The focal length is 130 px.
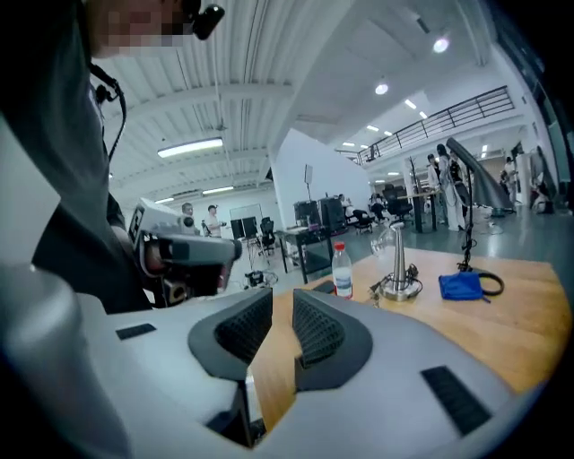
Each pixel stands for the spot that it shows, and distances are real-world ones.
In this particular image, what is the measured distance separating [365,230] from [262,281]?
2.685 m

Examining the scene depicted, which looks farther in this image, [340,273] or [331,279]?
[331,279]

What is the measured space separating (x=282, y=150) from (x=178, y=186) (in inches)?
142.63

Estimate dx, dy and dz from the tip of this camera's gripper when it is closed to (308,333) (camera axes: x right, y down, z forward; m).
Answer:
(0.022, 0.020, -0.028)

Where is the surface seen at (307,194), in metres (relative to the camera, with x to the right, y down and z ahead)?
(0.524, -0.857, 3.387)

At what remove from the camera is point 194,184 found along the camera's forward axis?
3.877 m

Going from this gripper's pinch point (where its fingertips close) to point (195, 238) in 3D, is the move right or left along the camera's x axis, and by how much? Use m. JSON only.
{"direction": "left", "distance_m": 0.093}

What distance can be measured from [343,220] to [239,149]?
3.176 metres

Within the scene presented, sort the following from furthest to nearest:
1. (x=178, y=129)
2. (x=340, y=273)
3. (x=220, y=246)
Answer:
(x=178, y=129)
(x=340, y=273)
(x=220, y=246)

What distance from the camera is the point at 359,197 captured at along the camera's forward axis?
395.0 cm

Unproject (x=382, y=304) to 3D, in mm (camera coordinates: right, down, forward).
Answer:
(327, 263, 369)

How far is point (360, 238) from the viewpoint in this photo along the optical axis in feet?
9.479

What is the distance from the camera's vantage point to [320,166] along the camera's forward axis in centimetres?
353.6

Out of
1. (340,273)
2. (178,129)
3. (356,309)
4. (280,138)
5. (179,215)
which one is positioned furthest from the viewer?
(280,138)

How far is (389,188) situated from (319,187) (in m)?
1.783

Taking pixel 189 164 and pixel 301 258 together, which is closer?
pixel 301 258

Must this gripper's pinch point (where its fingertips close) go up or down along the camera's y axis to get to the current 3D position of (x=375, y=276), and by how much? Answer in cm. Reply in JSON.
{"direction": "down", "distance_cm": 17.5}

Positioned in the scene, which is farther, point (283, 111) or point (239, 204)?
point (239, 204)

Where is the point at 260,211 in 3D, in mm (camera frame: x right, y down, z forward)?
(-896, -561, 4559)

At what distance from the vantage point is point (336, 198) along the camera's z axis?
3.432m

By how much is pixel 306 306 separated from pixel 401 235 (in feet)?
1.578

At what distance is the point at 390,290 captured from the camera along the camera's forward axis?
39.3cm

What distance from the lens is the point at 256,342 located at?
0.251 feet

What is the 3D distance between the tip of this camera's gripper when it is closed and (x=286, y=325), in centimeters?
39.2

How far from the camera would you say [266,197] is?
462.5cm

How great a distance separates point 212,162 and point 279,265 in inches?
115.70

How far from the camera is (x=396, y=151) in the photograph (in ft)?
11.679
